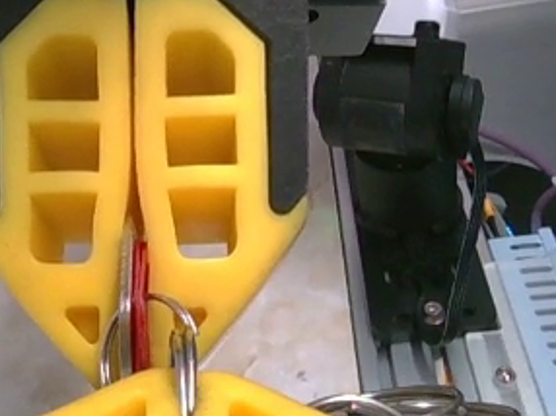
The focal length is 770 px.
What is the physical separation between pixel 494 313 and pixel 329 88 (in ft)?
0.53

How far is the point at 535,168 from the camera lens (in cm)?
54.1

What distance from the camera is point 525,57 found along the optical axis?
65.1 centimetres

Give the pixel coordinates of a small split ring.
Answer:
[183, 333]

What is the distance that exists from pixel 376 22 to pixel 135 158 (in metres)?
0.07

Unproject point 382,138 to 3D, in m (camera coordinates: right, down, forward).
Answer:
(0.056, -0.038, 0.425)

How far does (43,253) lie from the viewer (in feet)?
0.38

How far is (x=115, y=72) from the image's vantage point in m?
0.11

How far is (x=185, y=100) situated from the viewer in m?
0.11

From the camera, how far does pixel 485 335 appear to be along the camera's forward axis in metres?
0.46

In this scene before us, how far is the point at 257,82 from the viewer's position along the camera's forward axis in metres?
0.11

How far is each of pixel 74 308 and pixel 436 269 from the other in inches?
15.41

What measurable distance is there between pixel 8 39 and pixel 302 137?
0.151 feet

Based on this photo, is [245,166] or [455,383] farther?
[455,383]

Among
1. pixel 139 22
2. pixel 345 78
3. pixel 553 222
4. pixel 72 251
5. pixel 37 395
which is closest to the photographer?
pixel 139 22

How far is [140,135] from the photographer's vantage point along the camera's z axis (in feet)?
0.37

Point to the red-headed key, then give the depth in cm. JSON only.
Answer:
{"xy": [139, 302], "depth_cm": 11.1}

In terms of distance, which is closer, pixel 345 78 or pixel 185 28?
pixel 185 28

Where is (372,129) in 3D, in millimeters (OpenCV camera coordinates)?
(50, -43, 423)
